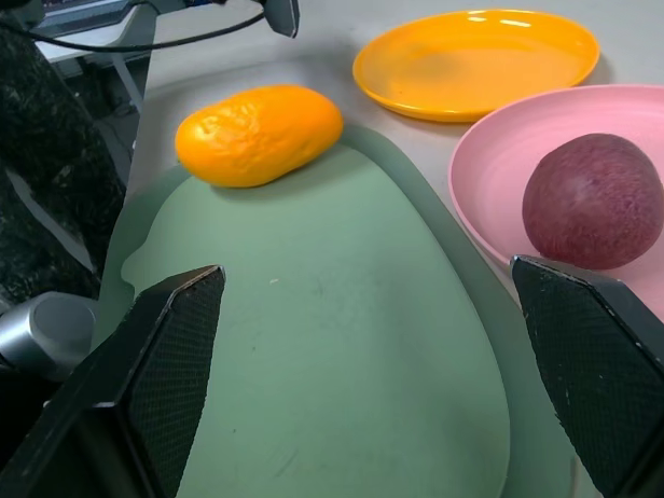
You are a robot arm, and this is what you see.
| the spot at 620,488 / the spot at 24,108 distance (cm) | 88.5 |
| the spot at 342,402 depth (from camera) (cm) | 18.1 |
| lens-to-spot at 432,267 distance (cm) | 22.3 |
| closer one (the spot at 598,112, the spot at 378,50) | spot at 598,112 |
